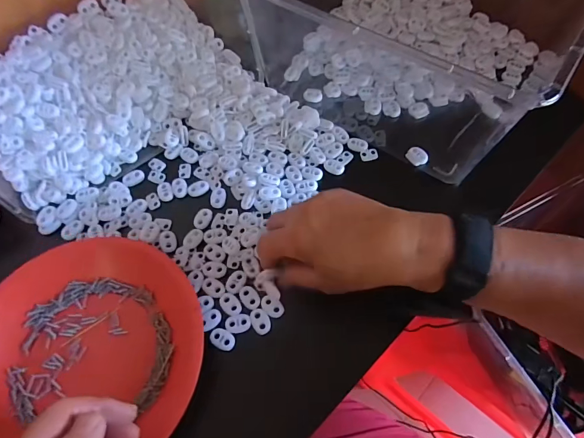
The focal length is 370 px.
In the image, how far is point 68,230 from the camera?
14.66 inches

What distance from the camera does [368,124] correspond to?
0.413m

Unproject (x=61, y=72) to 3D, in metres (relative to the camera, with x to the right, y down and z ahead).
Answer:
(-0.247, -0.157, 0.401)

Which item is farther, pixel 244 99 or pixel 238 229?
pixel 244 99

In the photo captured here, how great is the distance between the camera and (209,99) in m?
0.417

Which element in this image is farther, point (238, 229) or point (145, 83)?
point (145, 83)

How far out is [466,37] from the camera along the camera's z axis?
17.61 inches

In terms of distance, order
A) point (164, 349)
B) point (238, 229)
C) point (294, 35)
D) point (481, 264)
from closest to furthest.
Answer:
point (481, 264) < point (164, 349) < point (238, 229) < point (294, 35)

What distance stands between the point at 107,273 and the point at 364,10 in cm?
43.8

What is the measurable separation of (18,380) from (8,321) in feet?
0.165

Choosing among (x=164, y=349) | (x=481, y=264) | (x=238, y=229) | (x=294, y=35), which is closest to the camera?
(x=481, y=264)

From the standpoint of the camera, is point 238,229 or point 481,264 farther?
point 238,229

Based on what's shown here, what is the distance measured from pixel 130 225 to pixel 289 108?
0.686ft

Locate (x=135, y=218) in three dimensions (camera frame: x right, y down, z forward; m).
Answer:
(-0.157, -0.001, 0.374)

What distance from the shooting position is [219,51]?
0.444 metres

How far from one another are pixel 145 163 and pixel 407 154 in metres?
0.286

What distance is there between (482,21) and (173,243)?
46.5 cm

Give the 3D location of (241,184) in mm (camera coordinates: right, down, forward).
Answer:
(-52, -36, 387)

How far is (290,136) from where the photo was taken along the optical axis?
40.7 cm

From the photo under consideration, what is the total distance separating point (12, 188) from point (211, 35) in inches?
10.78

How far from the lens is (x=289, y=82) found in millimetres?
444

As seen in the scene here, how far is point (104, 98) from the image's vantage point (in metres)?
0.405

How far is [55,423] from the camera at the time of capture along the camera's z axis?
0.708 feet
